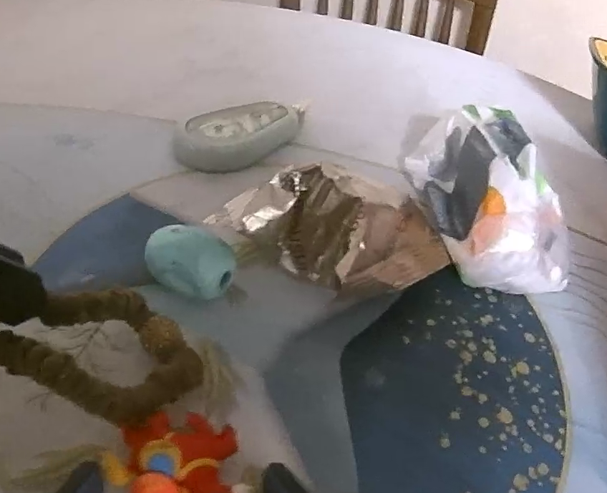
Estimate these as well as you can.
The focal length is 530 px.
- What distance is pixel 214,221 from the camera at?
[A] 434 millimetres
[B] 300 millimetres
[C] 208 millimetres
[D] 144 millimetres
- C
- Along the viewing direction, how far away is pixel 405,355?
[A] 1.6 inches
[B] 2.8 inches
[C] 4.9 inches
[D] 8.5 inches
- D
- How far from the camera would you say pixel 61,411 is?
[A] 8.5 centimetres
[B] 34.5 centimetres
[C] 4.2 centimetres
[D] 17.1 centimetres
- D
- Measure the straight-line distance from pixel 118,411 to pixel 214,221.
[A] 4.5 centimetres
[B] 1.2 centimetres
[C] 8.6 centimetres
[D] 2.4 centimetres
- C
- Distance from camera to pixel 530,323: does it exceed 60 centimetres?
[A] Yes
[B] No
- B
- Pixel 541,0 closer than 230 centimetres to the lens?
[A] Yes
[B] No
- A
